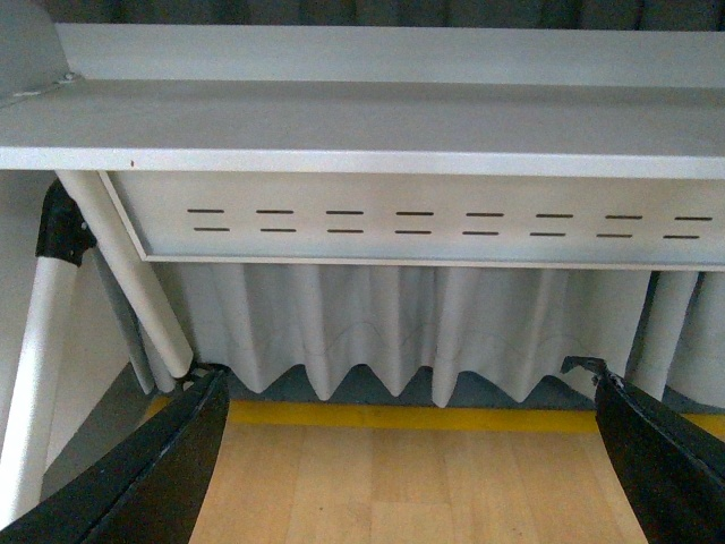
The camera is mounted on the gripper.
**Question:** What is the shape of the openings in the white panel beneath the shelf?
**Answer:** Narrow horizontal slots

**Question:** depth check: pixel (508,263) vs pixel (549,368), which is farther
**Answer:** pixel (549,368)

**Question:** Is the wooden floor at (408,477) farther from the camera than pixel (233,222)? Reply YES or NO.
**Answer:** YES

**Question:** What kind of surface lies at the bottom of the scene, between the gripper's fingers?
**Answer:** It is a light brown surface with a wood-like appearance.

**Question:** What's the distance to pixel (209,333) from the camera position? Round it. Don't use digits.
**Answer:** eighty centimetres

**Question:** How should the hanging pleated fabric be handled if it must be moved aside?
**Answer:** Grasp it gently and avoid snagging it

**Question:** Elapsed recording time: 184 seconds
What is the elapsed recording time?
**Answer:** 184 seconds

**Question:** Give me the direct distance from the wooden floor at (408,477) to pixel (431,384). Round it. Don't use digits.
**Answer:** eighteen centimetres

